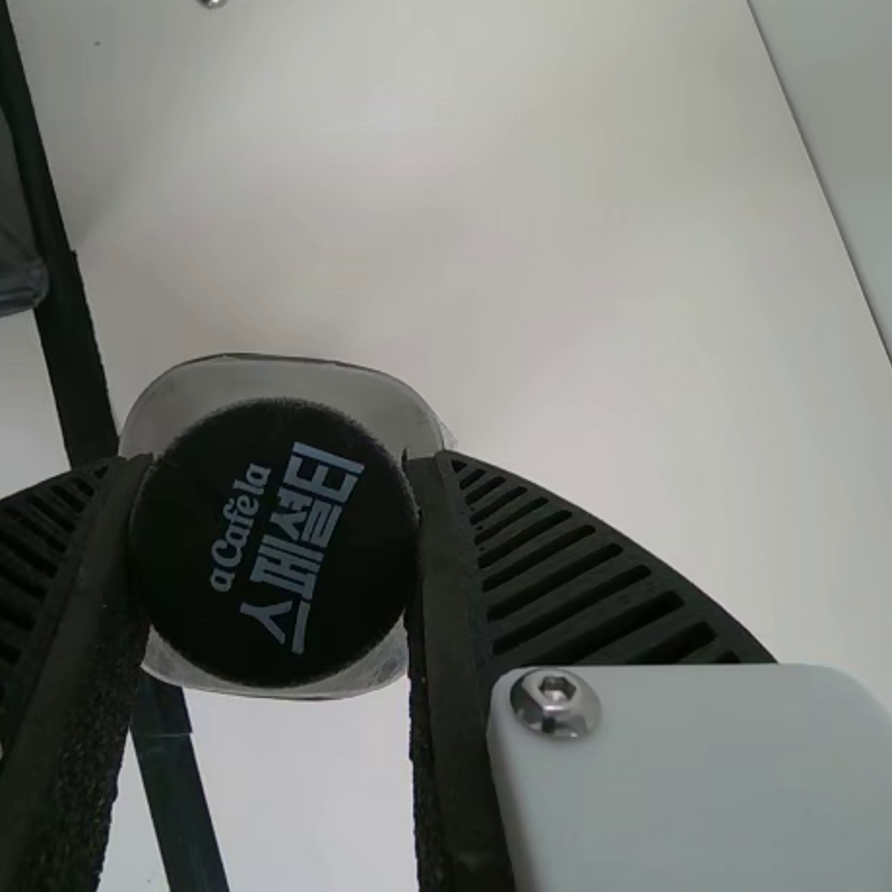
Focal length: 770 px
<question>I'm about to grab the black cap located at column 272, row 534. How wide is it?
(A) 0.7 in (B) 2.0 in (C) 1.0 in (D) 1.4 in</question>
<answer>D</answer>
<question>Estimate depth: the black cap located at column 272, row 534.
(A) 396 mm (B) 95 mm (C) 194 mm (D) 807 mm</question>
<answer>B</answer>
